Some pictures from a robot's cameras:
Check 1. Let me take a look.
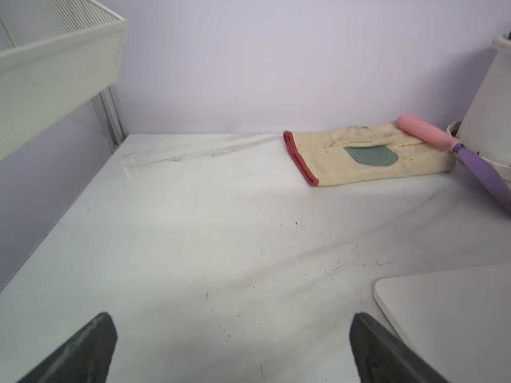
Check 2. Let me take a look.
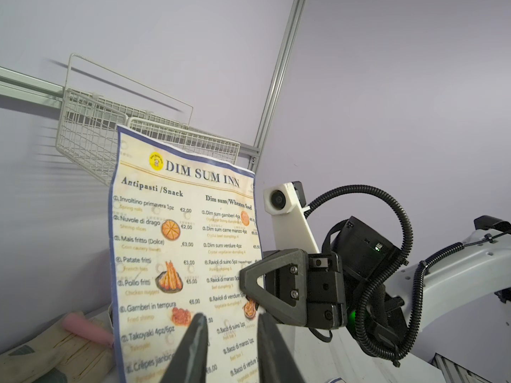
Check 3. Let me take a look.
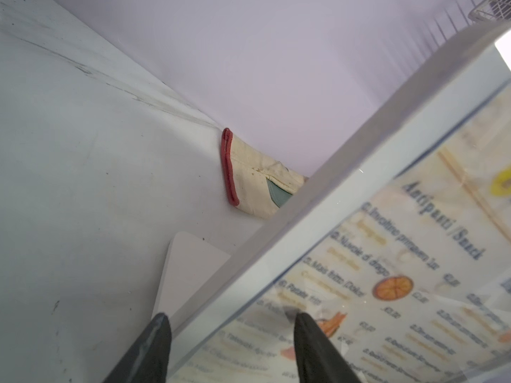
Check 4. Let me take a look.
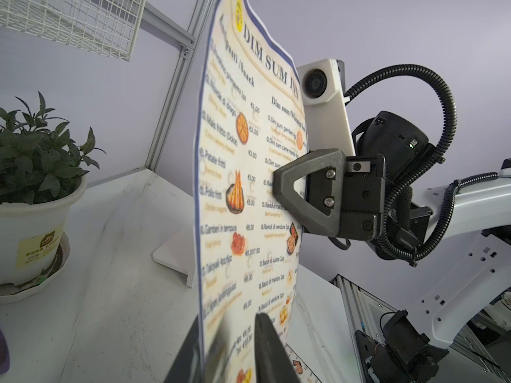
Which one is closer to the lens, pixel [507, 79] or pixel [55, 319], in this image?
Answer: Pixel [55, 319] is in front.
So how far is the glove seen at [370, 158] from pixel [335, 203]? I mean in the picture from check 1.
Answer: 11.7 cm or so.
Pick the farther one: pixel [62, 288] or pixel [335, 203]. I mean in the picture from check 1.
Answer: Pixel [335, 203], it's more distant.
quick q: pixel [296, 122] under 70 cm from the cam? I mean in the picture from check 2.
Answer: no
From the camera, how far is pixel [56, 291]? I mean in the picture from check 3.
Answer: Approximately 13.9 cm.
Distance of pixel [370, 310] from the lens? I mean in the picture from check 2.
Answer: It's about 30.3 cm away.
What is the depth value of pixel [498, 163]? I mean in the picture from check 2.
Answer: That's 68.2 cm.
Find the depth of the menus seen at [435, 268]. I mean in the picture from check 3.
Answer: Depth: 9.2 cm.
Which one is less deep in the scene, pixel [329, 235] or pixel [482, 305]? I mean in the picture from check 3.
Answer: Pixel [329, 235] is nearer.
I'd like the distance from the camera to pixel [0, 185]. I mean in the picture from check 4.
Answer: I'd say 24.0 cm.
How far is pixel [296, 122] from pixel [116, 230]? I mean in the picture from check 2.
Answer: My estimate is 83.8 cm.
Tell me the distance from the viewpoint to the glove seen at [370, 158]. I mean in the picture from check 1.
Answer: The glove seen at [370, 158] sits about 38.1 cm away.
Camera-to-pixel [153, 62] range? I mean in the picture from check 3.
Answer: About 36.2 cm.
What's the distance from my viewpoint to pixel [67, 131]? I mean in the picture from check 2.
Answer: Pixel [67, 131] sits about 31.2 cm away.
